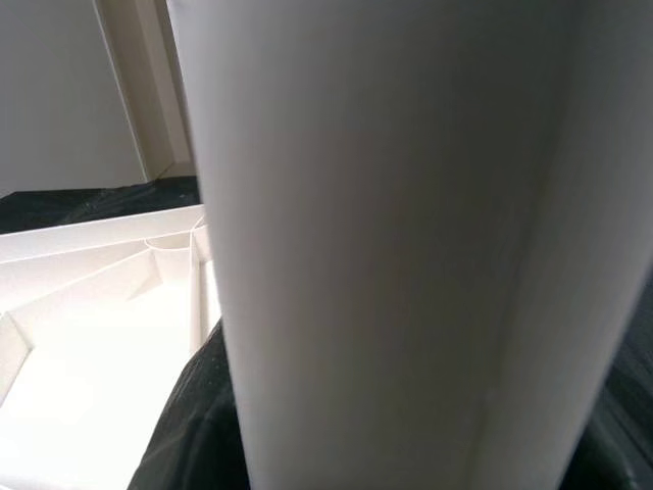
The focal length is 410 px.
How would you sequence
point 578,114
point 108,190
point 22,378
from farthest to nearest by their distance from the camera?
1. point 108,190
2. point 22,378
3. point 578,114

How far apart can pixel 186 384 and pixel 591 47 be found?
0.067m

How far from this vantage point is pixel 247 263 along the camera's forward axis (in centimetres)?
5.4

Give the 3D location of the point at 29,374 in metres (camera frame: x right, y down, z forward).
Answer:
(-0.149, 0.067, 0.207)

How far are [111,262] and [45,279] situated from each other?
42 millimetres

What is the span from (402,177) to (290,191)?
0.012m

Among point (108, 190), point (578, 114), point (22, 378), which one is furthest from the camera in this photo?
point (108, 190)

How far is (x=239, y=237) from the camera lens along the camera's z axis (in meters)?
0.054

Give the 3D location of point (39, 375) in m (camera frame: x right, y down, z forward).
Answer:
(-0.143, 0.067, 0.205)

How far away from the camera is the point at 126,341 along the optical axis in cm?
22.4

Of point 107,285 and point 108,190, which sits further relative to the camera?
point 108,190

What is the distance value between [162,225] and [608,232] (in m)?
0.278

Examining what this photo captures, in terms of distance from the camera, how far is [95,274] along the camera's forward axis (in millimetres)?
262

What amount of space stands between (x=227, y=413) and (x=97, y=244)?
259 mm

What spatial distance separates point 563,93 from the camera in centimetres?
3.9

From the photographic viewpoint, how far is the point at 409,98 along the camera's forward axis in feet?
0.128

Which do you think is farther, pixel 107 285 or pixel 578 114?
pixel 107 285

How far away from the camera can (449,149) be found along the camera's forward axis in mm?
41

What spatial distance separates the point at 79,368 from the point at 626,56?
0.242m

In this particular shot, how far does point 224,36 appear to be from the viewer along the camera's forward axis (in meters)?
0.042

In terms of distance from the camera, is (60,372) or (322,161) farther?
(60,372)

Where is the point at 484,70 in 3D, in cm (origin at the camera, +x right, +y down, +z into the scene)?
(1.5, -1.6, 3.8)

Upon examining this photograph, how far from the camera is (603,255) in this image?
53mm
